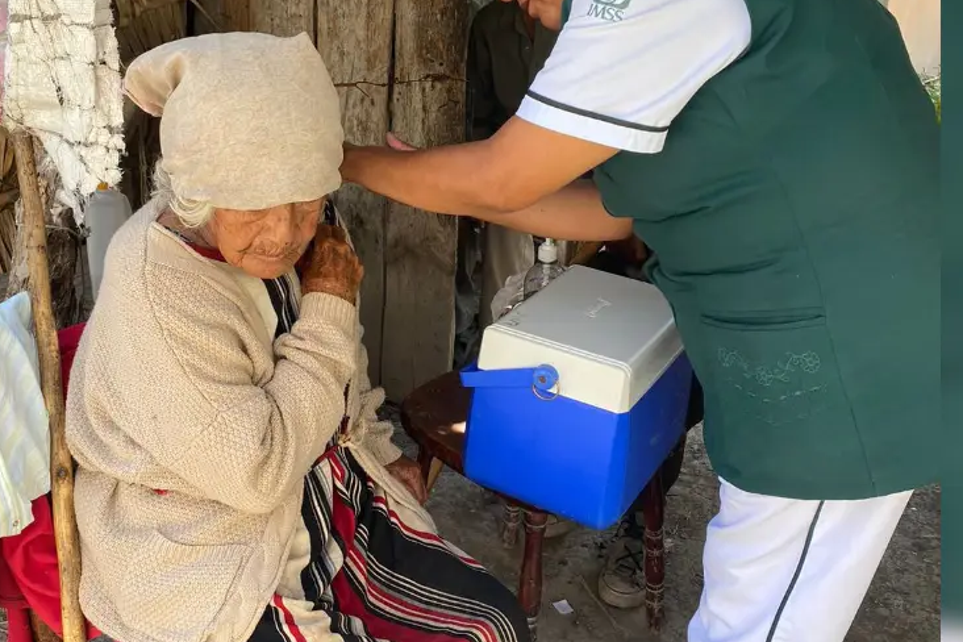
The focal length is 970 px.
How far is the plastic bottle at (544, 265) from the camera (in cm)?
252.3
